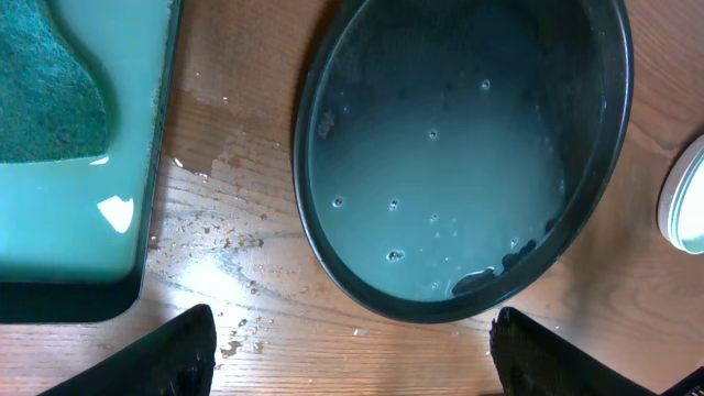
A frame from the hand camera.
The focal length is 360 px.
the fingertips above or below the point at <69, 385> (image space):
Above
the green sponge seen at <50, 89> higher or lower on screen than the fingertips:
Higher
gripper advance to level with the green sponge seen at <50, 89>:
12.5 centimetres
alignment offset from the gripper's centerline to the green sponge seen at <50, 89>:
Left: 16.5 centimetres, up: 4.1 centimetres
